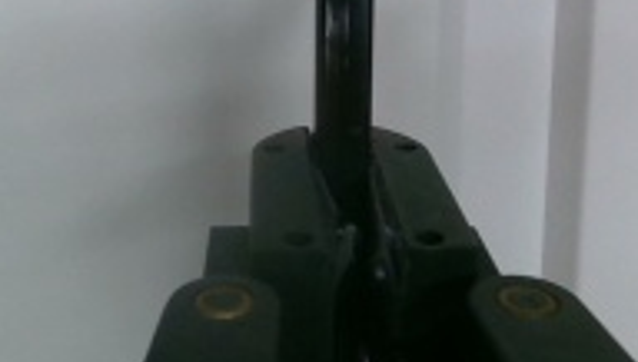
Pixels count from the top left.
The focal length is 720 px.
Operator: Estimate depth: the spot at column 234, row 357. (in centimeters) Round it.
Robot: 7 cm from the camera.
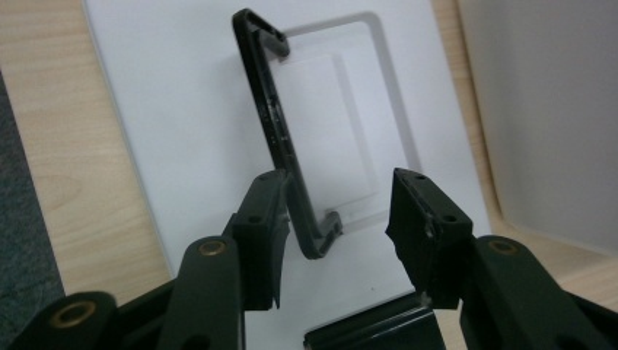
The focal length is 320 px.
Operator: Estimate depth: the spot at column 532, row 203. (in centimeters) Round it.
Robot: 18 cm from the camera.
